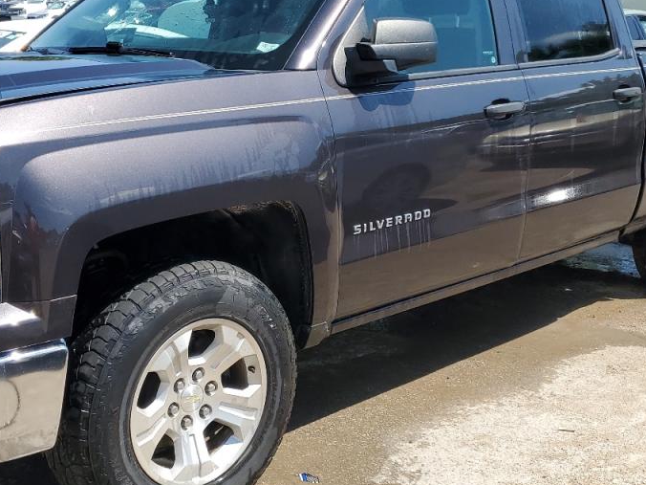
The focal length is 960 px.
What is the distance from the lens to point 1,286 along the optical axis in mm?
2538

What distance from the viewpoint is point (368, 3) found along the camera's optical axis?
11.9 ft

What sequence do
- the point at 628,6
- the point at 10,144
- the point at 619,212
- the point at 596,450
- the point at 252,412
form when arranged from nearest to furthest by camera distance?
the point at 10,144
the point at 252,412
the point at 596,450
the point at 619,212
the point at 628,6

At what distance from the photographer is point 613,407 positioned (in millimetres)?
4302

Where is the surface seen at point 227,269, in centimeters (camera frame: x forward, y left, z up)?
(309, 31, -9)

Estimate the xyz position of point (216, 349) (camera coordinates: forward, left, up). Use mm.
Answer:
(3074, 342, -342)

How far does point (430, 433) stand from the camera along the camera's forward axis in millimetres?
3975

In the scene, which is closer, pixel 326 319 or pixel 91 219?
pixel 91 219

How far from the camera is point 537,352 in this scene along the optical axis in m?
4.97

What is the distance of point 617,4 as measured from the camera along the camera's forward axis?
504 cm

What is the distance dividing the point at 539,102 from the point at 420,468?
1681 mm

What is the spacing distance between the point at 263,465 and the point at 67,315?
3.22 ft

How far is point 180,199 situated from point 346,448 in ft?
4.71

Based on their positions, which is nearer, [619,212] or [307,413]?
[307,413]

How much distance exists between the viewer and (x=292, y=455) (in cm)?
377

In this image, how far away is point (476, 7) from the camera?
4.15 meters

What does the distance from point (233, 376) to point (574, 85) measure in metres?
2.26

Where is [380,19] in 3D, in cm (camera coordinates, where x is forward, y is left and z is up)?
(358, -21, 83)

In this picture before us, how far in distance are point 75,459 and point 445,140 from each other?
1882mm

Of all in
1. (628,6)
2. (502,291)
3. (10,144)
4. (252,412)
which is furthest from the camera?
(628,6)

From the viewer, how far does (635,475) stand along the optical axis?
3667 mm

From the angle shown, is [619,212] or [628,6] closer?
[619,212]

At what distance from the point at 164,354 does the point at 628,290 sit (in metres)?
3.98
